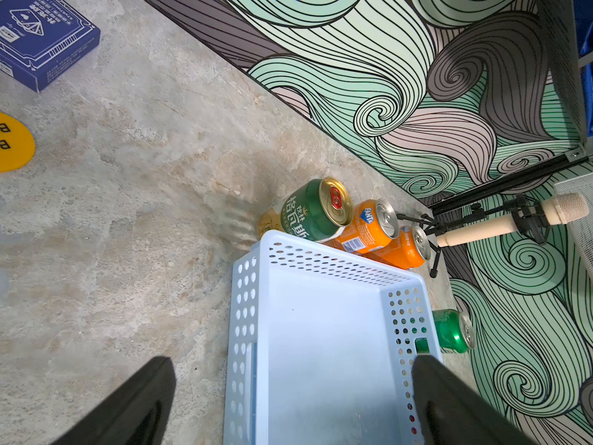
(1) What's the 3D distance the green gold-topped can at (311,216) to the orange can at (368,228)?
A. 10.1 cm
B. 6.6 cm
C. 15.6 cm
Solution: A. 10.1 cm
(2) What's the extra depth of point (249,230) beyond the green gold-topped can at (311,216)?
A. 10.0 cm
B. 16.4 cm
C. 6.1 cm
Solution: C. 6.1 cm
(3) What's the distance to the light-blue basket at (326,259) from the camera position?
A. 20.4 cm
B. 13.6 cm
C. 9.1 cm
D. 30.7 cm
Solution: D. 30.7 cm
